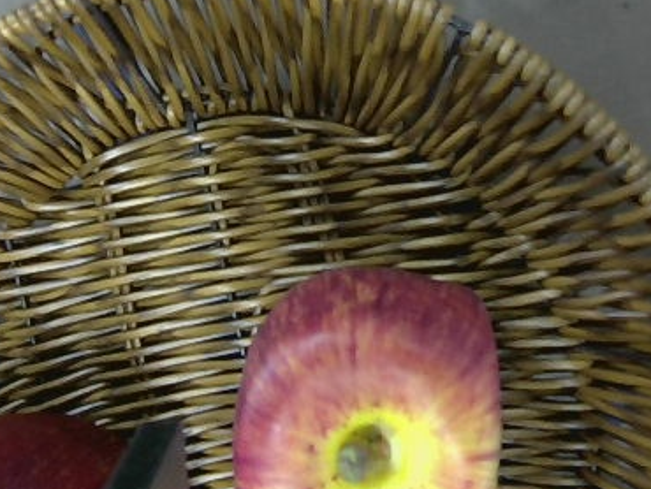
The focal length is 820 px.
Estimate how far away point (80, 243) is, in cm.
24.5
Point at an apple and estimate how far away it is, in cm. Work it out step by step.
Position in the image: (370, 387)
Edges: (234, 422), (498, 443)
Size in the image = √((498 − 234)² + (443 − 422)²) = 265 px
Actual size ≈ 5.9 cm
Distance = focal length × actual size ÷ size in the image = 820 × 5.9 ÷ 265 = 18.3 cm
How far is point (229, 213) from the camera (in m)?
0.237
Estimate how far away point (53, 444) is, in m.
0.214
